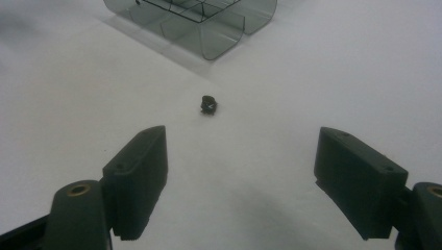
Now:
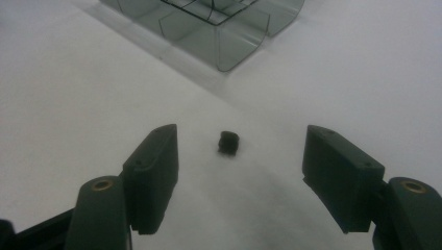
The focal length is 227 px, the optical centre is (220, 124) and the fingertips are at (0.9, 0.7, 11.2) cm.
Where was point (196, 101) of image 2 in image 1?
[187, 82]
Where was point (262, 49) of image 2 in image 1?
[241, 44]
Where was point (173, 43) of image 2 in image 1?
[172, 42]
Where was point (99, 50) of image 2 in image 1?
[114, 49]
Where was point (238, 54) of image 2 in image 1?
[220, 47]
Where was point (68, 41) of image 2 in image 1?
[90, 44]
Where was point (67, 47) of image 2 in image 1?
[90, 48]
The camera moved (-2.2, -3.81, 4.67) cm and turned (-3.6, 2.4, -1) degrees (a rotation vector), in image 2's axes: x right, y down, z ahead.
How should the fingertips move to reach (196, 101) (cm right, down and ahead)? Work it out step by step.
In image 1: (187, 82)
Lens distortion: small
Without the rotation = (187, 82) rotated by (3.6, -2.4, 1) degrees = (178, 66)
Parallax in y = 66 - 101 = -35 px
Pixels from centre = 66 - 124 = -58 px
Depth = (focal length · move down - pixels from centre · move ahead) / parallax = (227 · (-3.81) - (-58) · 4.67) / (-35) = (-864.87 - (-270.86)) / (-35) = -594.01 / (-35) = 17.0 cm
Right of the camera = (x - centre x) · depth / focal length = (196 - 220) · 17.0 / 227 = -1.8 cm
Down from the camera = (y - centre y) · depth / focal length = (101 - 124) · 17.0 / 227 = -1.7 cm
Offset = (right, down, depth) - fingertips = (-1.8, -1.7, 17.0) - (0.9, 0.7, 11.2) = (-2.7, -2.4, 5.8) cm
Between the fingers? no
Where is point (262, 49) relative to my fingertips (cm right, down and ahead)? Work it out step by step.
In image 1: (241, 44)
Lens distortion: small
Without the rotation = (241, 44) rotated by (3.6, -2.4, 1) degrees = (233, 28)
Parallax in x = 233 - 262 = -29 px
Pixels from centre = 233 - 220 = 13 px
Depth = (focal length · move right - pixels from centre · move ahead) / parallax = (227 · (-2.2) - 13 · 4.67) / (-29) = (-499.4 - 60.71) / (-29) = -560.11 / (-29) = 19.3 cm
Right of the camera = (x - centre x) · depth / focal length = (262 - 220) · 19.3 / 227 = 3.6 cm
Down from the camera = (y - centre y) · depth / focal length = (49 - 124) · 19.3 / 227 = -6.4 cm
Offset = (right, down, depth) - fingertips = (3.6, -6.4, 19.3) - (0.9, 0.7, 11.2) = (2.7, -7.1, 8.1) cm
Between the fingers? no
